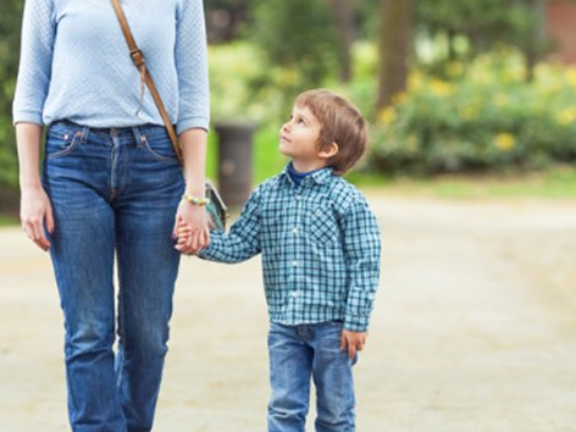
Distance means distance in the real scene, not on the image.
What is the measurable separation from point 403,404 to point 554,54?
2632 cm

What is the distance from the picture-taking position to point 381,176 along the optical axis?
24.1 m

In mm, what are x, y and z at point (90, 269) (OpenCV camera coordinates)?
(-554, 149, 5302)

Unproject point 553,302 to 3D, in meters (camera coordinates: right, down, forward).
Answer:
(1.70, 0.55, 12.14)

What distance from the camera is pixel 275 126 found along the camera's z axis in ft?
110

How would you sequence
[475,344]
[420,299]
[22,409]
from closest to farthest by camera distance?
[22,409] → [475,344] → [420,299]

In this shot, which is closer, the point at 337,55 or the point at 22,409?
the point at 22,409

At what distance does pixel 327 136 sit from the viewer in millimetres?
5496

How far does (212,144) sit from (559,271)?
57.3 feet

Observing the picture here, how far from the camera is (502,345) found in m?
10.0

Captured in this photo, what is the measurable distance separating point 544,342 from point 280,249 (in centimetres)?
491

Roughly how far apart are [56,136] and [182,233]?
1.47 feet

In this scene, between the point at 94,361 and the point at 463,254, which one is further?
the point at 463,254

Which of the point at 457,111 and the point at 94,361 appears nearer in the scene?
the point at 94,361

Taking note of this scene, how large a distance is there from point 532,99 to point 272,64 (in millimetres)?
10155

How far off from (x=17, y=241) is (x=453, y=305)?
4.95 meters

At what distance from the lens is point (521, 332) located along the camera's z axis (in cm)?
1057

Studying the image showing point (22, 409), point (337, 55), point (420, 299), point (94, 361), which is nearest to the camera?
point (94, 361)

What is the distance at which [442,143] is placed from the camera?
2356 centimetres

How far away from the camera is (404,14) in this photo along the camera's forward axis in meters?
25.0

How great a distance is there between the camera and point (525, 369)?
9.21 metres

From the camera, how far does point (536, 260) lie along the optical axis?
1476 centimetres

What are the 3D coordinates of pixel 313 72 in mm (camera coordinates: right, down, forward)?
(449, -2574, 33849)
